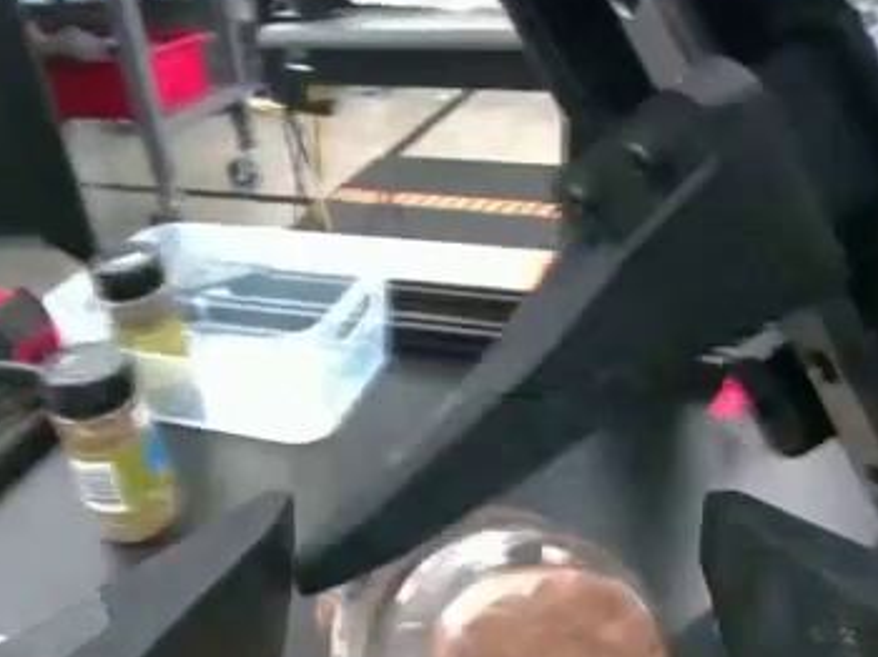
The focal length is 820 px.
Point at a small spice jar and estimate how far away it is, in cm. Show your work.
Position in the image: (101, 420)
Edges: (74, 346), (147, 538)
Size in pixels = √((147 − 74)² + (538 − 346)²) = 205 px
Physical size ≈ 10.9 cm
Distance from the camera = focal length × physical size ÷ size in pixels = 820 × 10.9 ÷ 205 = 43.6 cm
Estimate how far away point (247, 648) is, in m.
0.086
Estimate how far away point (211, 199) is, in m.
3.243
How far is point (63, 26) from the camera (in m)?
2.930
